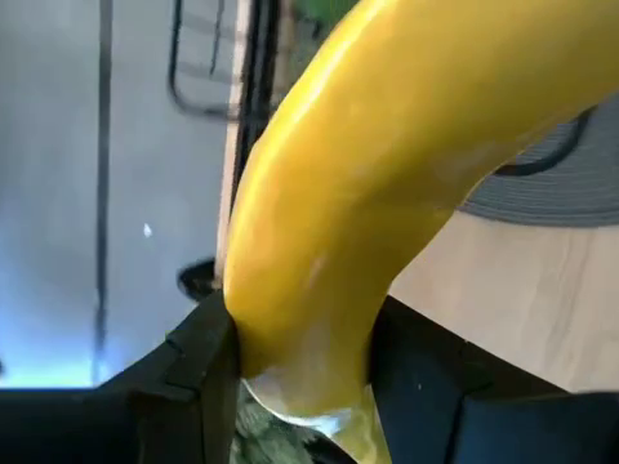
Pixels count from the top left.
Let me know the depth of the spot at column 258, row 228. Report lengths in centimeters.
7.5 cm
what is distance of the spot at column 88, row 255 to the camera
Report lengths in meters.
1.855 m
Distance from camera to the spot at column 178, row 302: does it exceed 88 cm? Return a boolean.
true
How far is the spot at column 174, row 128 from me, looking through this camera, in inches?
59.2 in
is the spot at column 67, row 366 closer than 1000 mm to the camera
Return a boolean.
false
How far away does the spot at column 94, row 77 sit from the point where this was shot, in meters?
1.645 m
